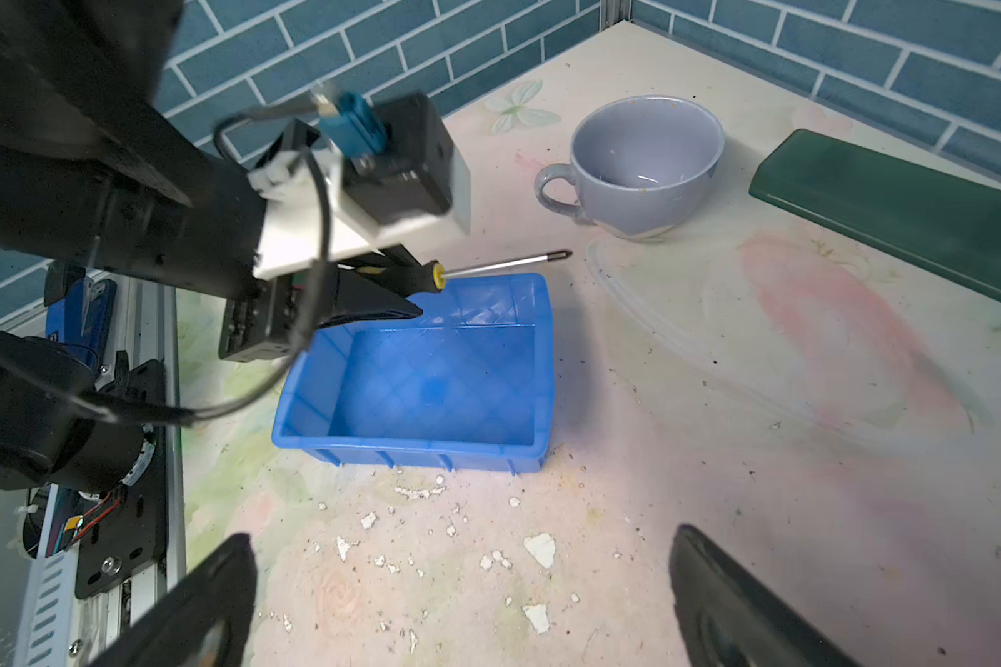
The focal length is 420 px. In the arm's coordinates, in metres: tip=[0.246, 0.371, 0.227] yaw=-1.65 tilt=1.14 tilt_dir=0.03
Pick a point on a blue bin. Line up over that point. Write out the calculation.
Blue bin: at (434, 389)
Going straight down, the gripper lands at: (530, 618)
Error right in the picture ~ -0.062 m
Error up in the picture ~ 0.151 m
Picture right, in the arm's axes = (cos(yaw), sin(yaw)) = (cos(-1.65), sin(-1.65)) = (-0.079, -0.997)
Picture up, in the arm's axes = (-sin(yaw), cos(yaw)) = (0.997, -0.079)
Move = error right * picture right + error up * picture up = -0.062 * (-0.079, -0.997) + 0.151 * (0.997, -0.079) = (0.155, 0.050) m
Goal = tip + move = (0.246, 0.371) + (0.155, 0.050) = (0.401, 0.421) m
Distance to move = sqrt(0.155**2 + 0.050**2) = 0.163 m
Lined up before moving (within 0.02 m)? 0.163 >= 0.02, so no
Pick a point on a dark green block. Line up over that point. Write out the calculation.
Dark green block: at (835, 191)
Going straight down, the gripper lands at: (530, 618)
Error right in the picture ~ 0.288 m
Error up in the picture ~ 0.268 m
Picture right, in the arm's axes = (cos(yaw), sin(yaw)) = (cos(-1.65), sin(-1.65)) = (-0.079, -0.997)
Picture up, in the arm's axes = (-sin(yaw), cos(yaw)) = (0.997, -0.079)
Move = error right * picture right + error up * picture up = 0.288 * (-0.079, -0.997) + 0.268 * (0.997, -0.079) = (0.244, -0.308) m
Goal = tip + move = (0.246, 0.371) + (0.244, -0.308) = (0.490, 0.063) m
Distance to move = sqrt(0.244**2 + (-0.308)**2) = 0.393 m
Lined up before moving (within 0.02 m)? 0.393 >= 0.02, so no
